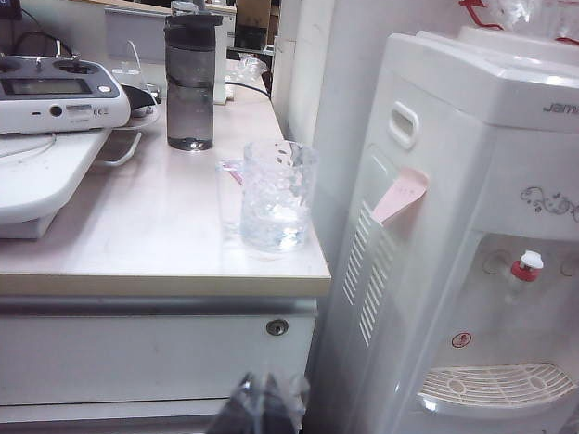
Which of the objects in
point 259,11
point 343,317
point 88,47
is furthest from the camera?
point 259,11

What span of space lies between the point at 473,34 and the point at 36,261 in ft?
1.66

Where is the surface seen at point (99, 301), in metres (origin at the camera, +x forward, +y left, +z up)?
(0.402, 0.178, -0.080)

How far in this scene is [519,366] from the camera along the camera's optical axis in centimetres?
57.7

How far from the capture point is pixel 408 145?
0.50 metres

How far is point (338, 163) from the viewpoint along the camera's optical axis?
688mm

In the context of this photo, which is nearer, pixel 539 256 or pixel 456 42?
pixel 539 256

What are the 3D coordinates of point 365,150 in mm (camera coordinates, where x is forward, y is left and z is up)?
(641, -116, 102)

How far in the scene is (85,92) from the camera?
0.50m

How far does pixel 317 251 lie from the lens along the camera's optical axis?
45.0 cm

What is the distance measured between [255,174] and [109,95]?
0.23 meters

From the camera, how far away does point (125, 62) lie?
2.765 feet

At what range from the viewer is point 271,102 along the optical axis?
1.00 m

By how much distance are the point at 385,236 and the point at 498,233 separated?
6.46 inches

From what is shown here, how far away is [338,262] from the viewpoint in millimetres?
769

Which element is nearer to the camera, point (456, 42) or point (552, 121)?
point (552, 121)

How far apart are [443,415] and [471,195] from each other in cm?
31.8

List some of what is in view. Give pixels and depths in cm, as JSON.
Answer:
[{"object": "smoky-grey bottle", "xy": [190, 82], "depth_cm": 61.4}, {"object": "mug", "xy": [276, 198], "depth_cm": 42.4}, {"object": "white controller", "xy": [53, 91], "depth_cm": 48.1}]
